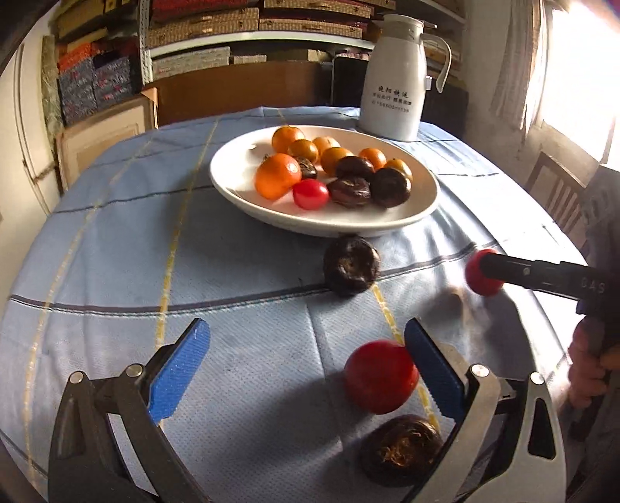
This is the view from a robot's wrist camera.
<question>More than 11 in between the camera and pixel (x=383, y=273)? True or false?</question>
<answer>false</answer>
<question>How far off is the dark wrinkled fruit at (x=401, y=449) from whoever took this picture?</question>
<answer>3.1 in</answer>
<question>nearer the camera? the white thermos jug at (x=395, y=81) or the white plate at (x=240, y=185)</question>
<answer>the white plate</answer>
